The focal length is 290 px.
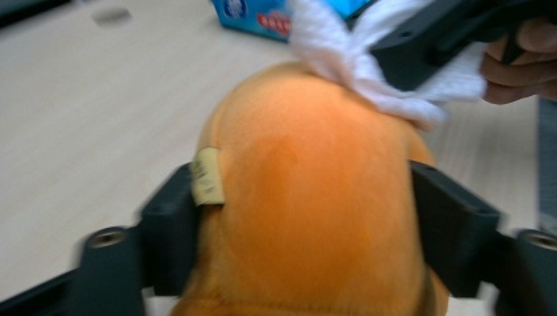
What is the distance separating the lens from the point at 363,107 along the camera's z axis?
104 millimetres

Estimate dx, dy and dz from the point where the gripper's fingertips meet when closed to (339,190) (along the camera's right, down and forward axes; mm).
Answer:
(6, 1, -40)

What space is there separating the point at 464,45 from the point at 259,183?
89 mm

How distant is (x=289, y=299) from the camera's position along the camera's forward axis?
0.066m

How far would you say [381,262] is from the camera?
0.233 feet

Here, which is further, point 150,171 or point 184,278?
point 150,171

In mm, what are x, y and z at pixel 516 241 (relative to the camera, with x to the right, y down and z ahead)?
(53, 18, 63)

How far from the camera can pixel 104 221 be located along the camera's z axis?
19.4 centimetres

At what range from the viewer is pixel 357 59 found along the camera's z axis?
0.340 feet

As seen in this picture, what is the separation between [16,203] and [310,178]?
24.0cm

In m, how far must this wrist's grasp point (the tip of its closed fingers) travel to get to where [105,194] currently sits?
0.167

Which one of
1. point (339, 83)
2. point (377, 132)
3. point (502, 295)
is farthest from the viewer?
point (339, 83)

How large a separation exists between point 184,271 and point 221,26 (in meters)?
0.365

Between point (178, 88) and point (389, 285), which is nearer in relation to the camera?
point (389, 285)

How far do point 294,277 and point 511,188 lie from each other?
21.6 cm

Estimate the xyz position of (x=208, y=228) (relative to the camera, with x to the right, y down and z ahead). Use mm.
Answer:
(-19, 19, 76)

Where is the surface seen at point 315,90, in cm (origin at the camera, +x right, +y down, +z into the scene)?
(1.3, -2.3, 9.7)

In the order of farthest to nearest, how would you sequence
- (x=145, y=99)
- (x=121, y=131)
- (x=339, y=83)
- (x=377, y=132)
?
(x=145, y=99), (x=121, y=131), (x=339, y=83), (x=377, y=132)

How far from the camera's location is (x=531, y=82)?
0.516ft

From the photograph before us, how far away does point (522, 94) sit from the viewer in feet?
0.545

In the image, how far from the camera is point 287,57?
321 millimetres

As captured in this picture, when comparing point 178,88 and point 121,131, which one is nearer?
point 121,131

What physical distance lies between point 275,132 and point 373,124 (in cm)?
3.6

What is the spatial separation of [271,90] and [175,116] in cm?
19.7

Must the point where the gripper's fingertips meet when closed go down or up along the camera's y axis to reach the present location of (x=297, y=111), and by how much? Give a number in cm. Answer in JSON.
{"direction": "up", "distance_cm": 2.1}

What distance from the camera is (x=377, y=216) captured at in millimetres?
74

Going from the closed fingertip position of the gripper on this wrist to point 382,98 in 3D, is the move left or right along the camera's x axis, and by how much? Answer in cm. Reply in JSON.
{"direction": "right", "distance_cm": 2.8}
